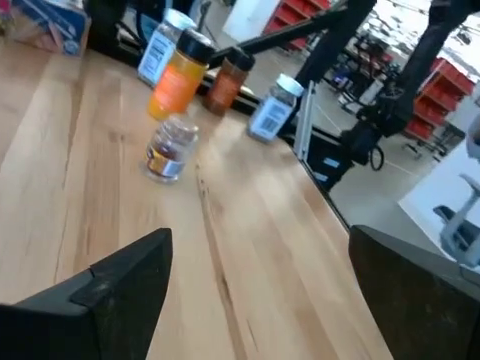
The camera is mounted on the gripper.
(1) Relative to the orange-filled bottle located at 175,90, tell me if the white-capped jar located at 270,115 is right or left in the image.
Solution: right
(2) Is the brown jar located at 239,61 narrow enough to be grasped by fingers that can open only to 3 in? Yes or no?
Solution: Yes
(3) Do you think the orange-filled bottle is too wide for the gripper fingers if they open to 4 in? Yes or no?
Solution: No
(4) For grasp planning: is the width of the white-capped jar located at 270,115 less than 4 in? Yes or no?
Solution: Yes
